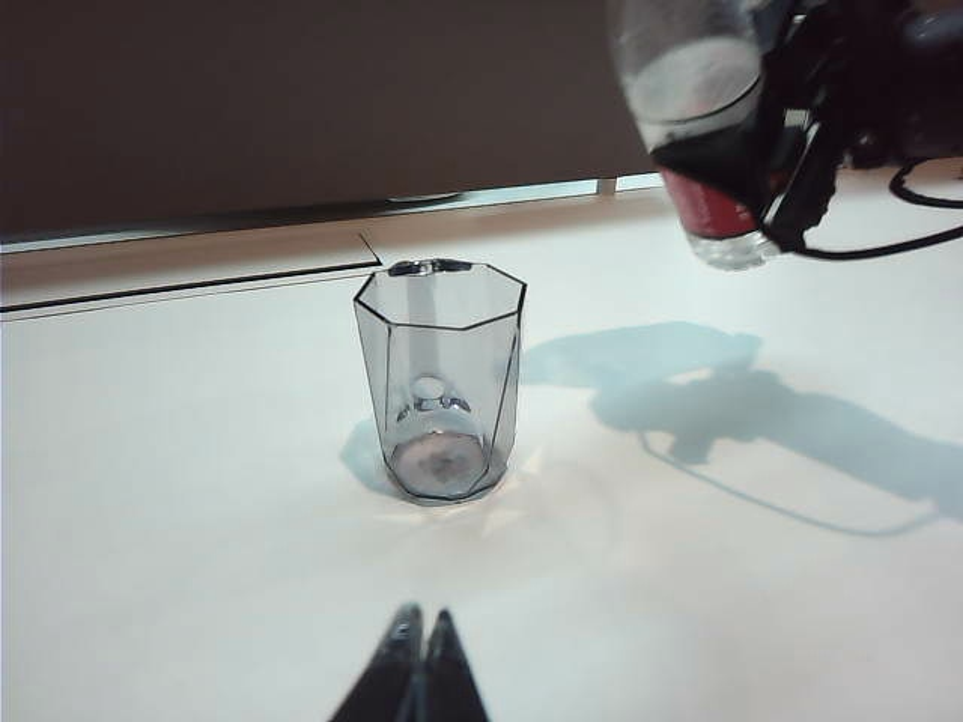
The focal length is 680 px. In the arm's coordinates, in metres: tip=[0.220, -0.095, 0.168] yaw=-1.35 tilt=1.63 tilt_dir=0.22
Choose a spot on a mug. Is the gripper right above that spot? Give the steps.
Mug: at (438, 382)
Where the gripper would land: below the image
Gap right in the image ~ -0.018 m
Gap up in the image ~ 0.200 m
Image right, in the arm's axes = (cos(yaw), sin(yaw)) = (cos(-1.35), sin(-1.35)) = (0.219, -0.976)
Image up, in the arm's axes = (-sin(yaw), cos(yaw)) = (0.976, 0.219)
Move = gap right * image right + gap up * image up = -0.018 * (0.219, -0.976) + 0.200 * (0.976, 0.219) = (0.191, 0.061) m
Goal = tip + move = (0.220, -0.095) + (0.191, 0.061) = (0.411, -0.034) m
Length of the move = sqrt(0.191**2 + 0.061**2) = 0.201 m
Lined up (within 0.02 m)? 0.201 >= 0.02, so no
